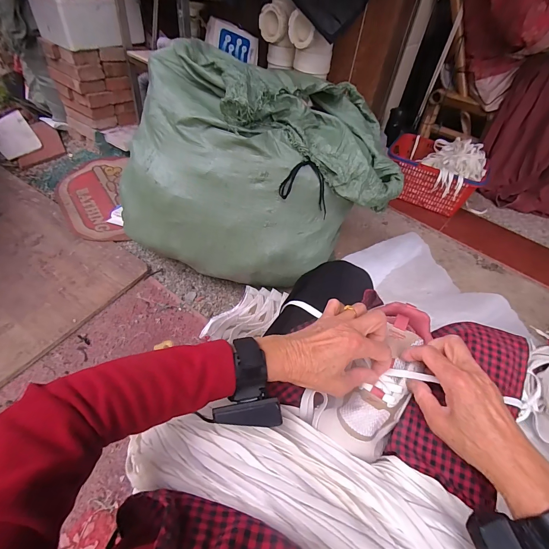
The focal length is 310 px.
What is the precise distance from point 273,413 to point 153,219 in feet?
2.250

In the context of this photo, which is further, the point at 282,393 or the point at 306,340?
the point at 282,393

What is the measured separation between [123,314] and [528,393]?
3.491 ft

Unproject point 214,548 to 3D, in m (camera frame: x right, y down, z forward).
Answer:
(-0.041, 0.189, 0.212)

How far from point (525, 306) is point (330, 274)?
0.799 meters

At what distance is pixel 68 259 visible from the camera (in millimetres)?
995

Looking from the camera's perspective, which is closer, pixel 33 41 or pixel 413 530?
pixel 413 530

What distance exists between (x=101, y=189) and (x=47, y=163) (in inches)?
13.11

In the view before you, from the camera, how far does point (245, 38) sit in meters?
1.022

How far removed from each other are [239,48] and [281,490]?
121.5 cm

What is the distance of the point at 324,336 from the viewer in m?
0.344

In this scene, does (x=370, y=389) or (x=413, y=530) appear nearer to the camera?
(x=413, y=530)

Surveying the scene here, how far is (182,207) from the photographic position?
0.806 m

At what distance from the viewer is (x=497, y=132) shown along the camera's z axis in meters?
1.139

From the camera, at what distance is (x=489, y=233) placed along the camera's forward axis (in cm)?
108.4

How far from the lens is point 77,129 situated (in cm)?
142.2

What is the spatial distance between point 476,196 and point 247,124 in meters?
0.993

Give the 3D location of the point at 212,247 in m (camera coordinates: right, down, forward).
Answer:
(-0.168, -0.073, 0.832)

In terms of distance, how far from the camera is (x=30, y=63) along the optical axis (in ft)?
4.283

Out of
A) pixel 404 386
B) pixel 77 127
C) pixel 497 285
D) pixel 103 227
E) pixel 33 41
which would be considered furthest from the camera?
pixel 77 127

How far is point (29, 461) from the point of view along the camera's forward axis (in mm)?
206

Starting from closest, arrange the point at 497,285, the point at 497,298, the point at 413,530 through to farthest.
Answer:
1. the point at 413,530
2. the point at 497,298
3. the point at 497,285

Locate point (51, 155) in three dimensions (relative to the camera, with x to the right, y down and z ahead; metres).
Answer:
(-1.020, -0.545, 1.408)
